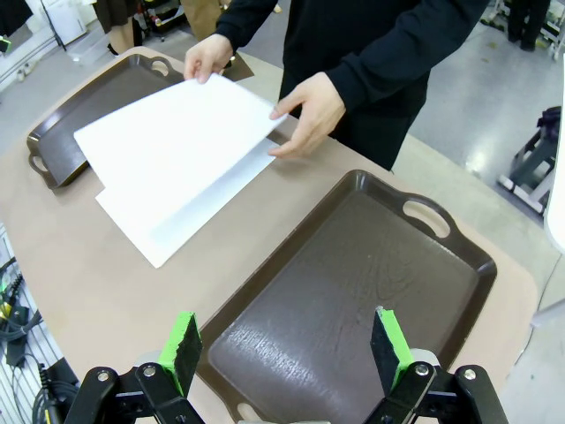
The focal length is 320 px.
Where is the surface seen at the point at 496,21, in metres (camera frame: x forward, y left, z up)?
(2.743, -2.627, 2.448)

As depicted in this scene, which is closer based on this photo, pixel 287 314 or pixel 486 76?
pixel 287 314

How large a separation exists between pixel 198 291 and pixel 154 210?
0.432 ft

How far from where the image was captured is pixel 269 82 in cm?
203.9

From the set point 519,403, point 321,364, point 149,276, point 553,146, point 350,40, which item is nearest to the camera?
point 321,364

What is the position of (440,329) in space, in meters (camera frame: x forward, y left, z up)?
(0.390, -0.218, -0.152)

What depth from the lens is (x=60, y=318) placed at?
0.422 meters

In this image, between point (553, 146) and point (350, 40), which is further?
point (553, 146)

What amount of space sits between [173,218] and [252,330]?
0.226m

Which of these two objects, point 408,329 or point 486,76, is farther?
point 486,76

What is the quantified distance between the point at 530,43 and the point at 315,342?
4.060 metres

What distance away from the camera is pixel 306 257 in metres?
0.454

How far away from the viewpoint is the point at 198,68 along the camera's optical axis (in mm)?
566

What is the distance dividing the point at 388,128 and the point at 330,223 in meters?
0.385

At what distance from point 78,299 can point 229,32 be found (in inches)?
22.20

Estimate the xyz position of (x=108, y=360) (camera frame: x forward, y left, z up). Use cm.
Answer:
(39.2, 26.0, -20.9)

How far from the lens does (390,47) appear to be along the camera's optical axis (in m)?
0.397

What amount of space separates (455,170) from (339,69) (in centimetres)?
151.1

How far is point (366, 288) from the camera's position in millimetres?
427

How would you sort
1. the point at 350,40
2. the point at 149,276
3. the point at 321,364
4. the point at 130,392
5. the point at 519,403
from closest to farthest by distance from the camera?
the point at 130,392
the point at 321,364
the point at 149,276
the point at 350,40
the point at 519,403

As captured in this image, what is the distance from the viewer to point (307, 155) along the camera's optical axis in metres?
0.553

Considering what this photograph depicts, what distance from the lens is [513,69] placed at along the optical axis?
7.351 feet

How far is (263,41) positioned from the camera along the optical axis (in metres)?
2.342
